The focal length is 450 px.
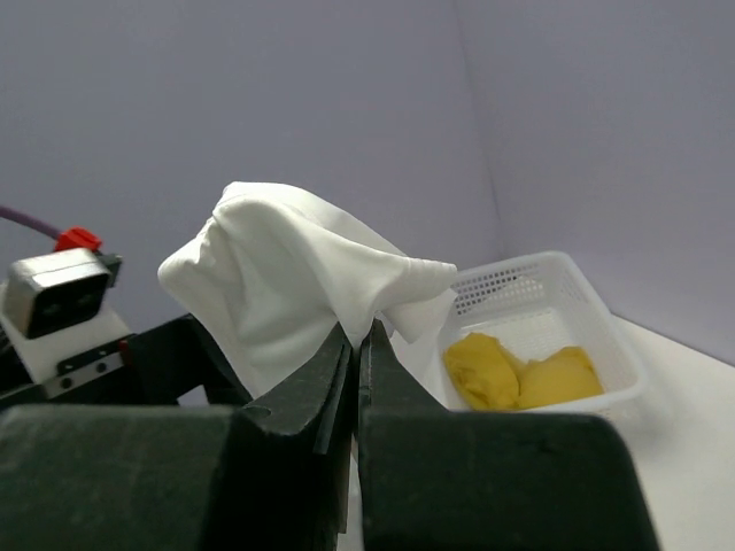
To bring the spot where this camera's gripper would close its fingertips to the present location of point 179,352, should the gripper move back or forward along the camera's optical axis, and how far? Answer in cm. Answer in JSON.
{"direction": "forward", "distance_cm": 15.1}

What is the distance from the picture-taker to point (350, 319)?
12.9 centimetres

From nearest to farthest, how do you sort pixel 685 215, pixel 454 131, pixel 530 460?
pixel 530 460 < pixel 685 215 < pixel 454 131

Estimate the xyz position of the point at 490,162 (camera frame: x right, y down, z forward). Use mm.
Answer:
(218, -212, 861)

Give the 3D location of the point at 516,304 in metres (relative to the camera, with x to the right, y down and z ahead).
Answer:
(0.263, 0.059, 0.850)

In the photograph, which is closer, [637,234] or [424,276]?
[424,276]

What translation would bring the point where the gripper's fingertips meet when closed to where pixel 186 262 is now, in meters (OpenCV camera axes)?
(-0.069, -0.023, 0.026)

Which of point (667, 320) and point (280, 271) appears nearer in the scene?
point (280, 271)

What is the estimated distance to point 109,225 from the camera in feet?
2.00

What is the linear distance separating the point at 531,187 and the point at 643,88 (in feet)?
0.90

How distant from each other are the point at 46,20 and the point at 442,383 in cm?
65.4

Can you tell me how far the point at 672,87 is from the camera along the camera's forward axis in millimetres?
515

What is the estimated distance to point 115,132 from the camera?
1.871ft

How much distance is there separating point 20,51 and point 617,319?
0.91 m

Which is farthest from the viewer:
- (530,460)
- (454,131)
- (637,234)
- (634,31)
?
(454,131)

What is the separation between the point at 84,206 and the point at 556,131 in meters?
0.68

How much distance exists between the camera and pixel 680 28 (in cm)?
47.9

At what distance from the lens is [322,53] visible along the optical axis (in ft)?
2.17

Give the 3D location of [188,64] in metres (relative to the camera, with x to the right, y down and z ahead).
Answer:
(-0.246, -0.273, 0.586)

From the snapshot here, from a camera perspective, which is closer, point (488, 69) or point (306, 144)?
point (306, 144)

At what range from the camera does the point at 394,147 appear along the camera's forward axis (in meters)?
0.77

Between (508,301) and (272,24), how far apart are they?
60.5 centimetres

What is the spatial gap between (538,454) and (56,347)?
0.968ft

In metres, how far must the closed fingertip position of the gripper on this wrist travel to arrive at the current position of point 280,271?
0.03

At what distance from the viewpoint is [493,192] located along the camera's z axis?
0.91 m

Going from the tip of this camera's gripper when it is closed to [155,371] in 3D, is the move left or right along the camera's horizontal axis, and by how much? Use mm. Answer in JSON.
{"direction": "left", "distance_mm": 135}

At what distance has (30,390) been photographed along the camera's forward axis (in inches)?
8.70
